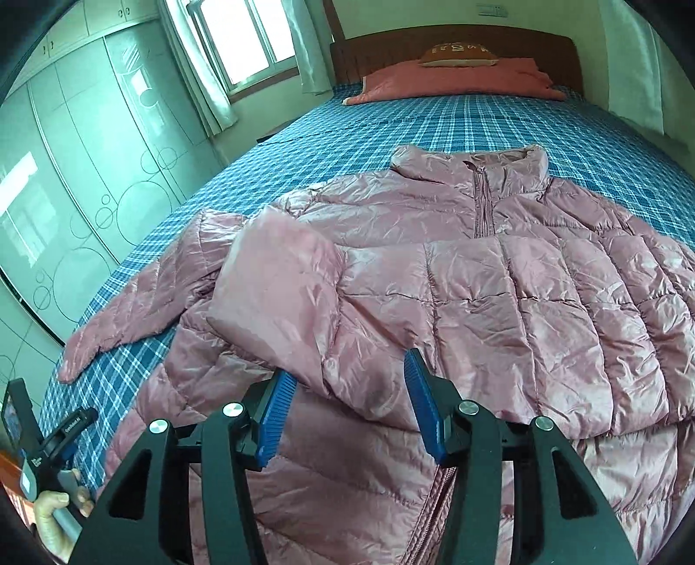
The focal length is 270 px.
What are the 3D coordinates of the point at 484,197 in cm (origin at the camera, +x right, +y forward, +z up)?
(14.4, 25.1, 10.2)

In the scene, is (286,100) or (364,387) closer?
(364,387)

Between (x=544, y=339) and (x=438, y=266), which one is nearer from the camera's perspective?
(x=544, y=339)

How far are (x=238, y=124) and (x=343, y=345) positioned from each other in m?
2.481

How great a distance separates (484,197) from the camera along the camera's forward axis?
0.825ft

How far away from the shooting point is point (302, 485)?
12.3 cm

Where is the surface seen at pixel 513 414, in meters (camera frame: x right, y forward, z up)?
(0.089, 0.117, -0.067)

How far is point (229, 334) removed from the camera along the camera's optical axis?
0.422 ft

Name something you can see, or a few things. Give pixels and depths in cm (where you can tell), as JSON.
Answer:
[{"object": "red pillow", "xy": [451, 80], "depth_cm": 82.5}, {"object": "pink jacket", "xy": [499, 278], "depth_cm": 17.9}, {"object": "bed", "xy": [434, 121], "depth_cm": 54.6}, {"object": "folded sleeve", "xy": [278, 299]}, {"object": "small brown cushion", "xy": [460, 54]}, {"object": "curtained window", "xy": [243, 39]}]

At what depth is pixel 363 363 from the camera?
15.5 cm

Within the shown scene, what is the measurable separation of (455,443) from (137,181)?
2.382 meters

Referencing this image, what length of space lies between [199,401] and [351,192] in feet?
0.900

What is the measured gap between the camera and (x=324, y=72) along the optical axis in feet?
4.061

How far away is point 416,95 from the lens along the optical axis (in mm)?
888

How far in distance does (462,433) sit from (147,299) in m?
0.398

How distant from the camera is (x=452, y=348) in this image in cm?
15.6

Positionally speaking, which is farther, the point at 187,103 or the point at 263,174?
the point at 187,103

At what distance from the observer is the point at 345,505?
0.365ft
